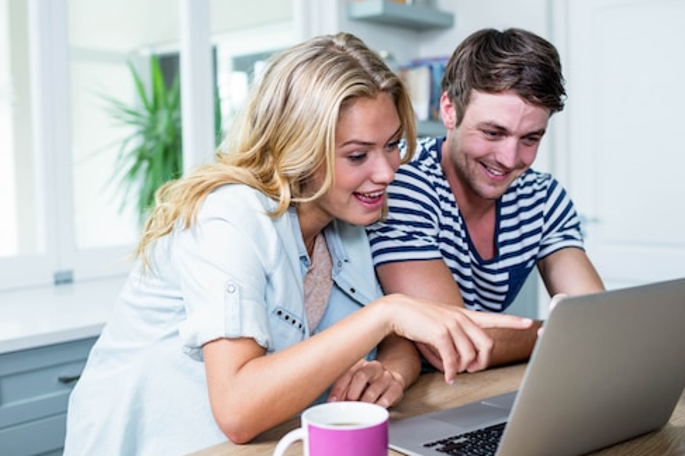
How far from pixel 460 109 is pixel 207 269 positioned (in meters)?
0.68

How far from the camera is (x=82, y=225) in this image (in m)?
2.89

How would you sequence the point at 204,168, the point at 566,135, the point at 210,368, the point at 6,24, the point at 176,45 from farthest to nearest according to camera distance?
1. the point at 566,135
2. the point at 176,45
3. the point at 6,24
4. the point at 204,168
5. the point at 210,368

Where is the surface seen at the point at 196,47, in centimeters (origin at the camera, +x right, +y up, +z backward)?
(-57, 71, -310)

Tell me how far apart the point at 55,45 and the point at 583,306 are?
92.6 inches

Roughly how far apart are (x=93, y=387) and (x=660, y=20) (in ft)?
10.1

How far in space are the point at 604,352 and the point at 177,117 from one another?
262 cm

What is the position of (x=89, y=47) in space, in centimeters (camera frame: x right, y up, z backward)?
(-93, 66, -289)

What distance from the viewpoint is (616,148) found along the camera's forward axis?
3.63 meters

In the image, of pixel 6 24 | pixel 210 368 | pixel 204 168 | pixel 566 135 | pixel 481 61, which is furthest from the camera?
pixel 566 135

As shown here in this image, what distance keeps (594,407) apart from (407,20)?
10.3 ft

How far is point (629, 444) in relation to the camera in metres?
0.93

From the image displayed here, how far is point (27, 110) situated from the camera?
8.69ft

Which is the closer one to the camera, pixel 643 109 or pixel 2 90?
pixel 2 90

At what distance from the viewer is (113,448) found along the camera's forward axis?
120cm

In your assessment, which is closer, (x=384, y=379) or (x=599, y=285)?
(x=384, y=379)

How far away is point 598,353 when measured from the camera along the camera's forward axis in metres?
0.79

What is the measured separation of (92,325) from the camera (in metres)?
2.01

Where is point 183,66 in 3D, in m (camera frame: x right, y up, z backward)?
(-0.62, 0.63, -3.11)

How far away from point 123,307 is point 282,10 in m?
2.58

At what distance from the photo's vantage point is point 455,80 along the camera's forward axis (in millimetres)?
1535

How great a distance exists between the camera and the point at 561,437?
828mm
